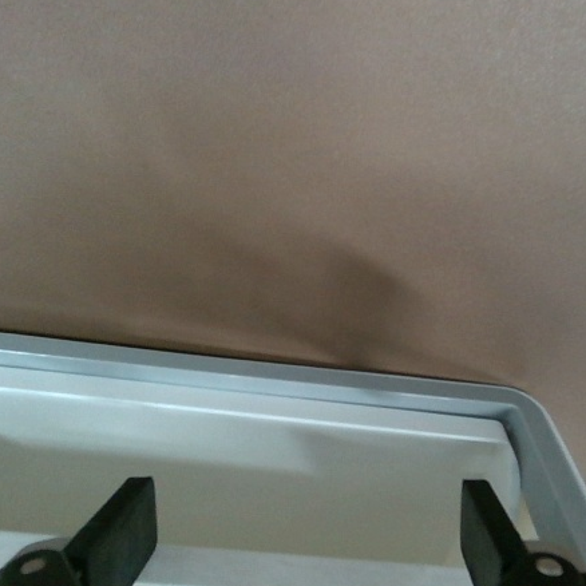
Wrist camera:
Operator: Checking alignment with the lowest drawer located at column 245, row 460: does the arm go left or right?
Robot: In the photo, the lowest drawer located at column 245, row 460 is found to the left of the gripper.
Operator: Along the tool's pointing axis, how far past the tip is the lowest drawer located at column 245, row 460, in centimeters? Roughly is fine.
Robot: Looking down the gripper's axis, the fingertips are behind the lowest drawer located at column 245, row 460 by 4cm.
